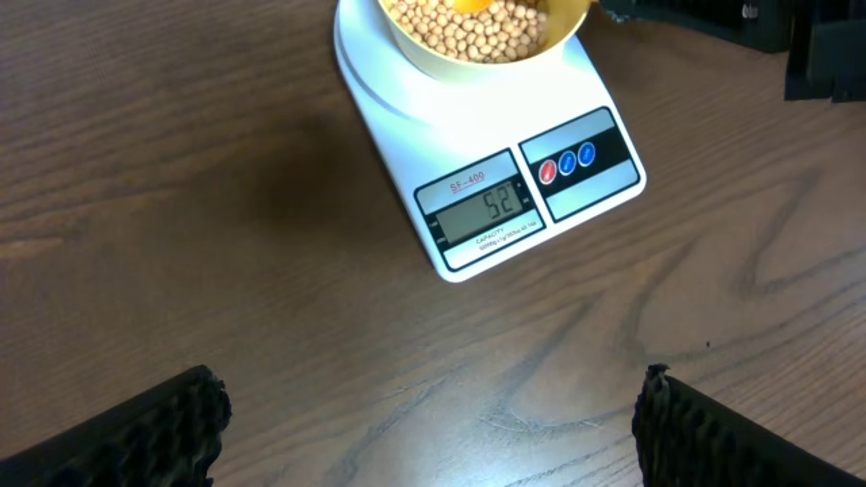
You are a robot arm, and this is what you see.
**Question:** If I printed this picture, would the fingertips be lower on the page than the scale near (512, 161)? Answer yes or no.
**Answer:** Yes.

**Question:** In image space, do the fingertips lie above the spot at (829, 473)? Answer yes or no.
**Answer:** Yes.

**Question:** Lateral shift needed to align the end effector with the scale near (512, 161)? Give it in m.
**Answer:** It's 0.047 m to the right.

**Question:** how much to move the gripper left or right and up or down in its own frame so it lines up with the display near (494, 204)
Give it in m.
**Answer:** Shift 0.036 m to the right and 0.026 m down.

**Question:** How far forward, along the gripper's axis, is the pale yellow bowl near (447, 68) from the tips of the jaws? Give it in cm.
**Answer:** 17.1 cm more.

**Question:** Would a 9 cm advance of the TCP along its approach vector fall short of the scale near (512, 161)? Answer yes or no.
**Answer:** yes

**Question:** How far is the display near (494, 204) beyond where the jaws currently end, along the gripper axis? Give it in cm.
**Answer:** Estimated 18.3 cm.

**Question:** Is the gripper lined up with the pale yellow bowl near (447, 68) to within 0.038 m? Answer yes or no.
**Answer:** no

